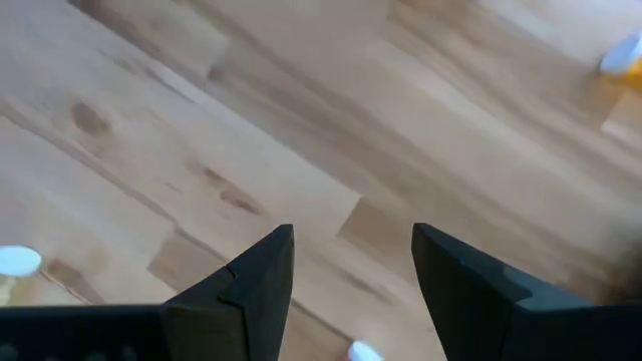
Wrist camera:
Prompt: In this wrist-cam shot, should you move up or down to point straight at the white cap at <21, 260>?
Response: The answer is down.

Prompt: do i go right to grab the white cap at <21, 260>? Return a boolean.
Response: false

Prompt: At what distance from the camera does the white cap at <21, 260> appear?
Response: About 0.237 meters.

